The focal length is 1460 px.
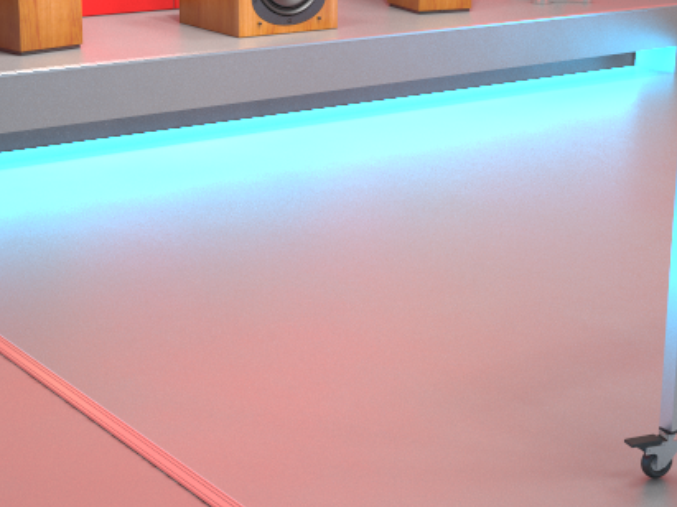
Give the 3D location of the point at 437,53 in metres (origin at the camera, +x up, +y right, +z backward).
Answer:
(0.62, 0.31, -4.52)

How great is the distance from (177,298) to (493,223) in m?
0.86

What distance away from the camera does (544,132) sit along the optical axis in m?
4.27

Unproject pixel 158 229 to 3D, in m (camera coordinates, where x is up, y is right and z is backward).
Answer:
(0.05, -0.40, -3.29)

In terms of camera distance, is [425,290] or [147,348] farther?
[425,290]

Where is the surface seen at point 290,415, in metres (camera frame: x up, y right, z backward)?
(-0.25, -0.07, -2.32)

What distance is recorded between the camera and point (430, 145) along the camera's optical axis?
4.09 m

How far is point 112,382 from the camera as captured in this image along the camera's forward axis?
2447mm

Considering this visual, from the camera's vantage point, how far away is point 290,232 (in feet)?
10.7

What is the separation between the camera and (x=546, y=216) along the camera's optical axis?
3.41m

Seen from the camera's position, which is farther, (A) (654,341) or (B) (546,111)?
(B) (546,111)

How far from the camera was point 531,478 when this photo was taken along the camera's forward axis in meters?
2.11

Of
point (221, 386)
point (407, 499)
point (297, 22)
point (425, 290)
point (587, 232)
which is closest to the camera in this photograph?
point (407, 499)

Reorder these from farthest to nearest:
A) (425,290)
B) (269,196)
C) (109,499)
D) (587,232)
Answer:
(269,196) > (587,232) > (425,290) > (109,499)

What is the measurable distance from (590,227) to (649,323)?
628 mm

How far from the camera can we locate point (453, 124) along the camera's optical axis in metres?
4.36

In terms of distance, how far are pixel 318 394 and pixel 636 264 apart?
0.96 meters

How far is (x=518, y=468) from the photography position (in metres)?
2.15

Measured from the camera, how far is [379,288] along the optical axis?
291 centimetres

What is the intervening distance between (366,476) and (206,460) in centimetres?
24

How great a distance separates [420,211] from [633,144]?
968 millimetres

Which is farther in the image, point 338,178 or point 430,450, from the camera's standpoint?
point 338,178

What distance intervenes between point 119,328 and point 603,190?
146cm
